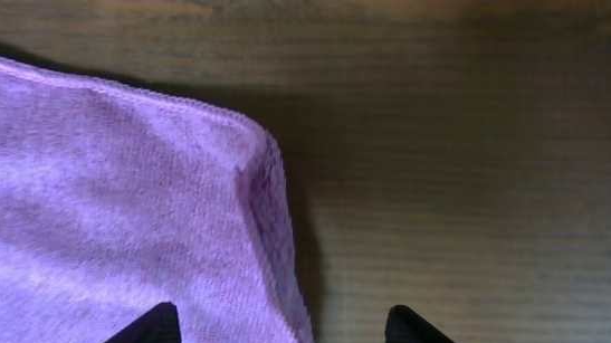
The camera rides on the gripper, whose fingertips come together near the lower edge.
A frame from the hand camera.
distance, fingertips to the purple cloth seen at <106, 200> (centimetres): 8.7
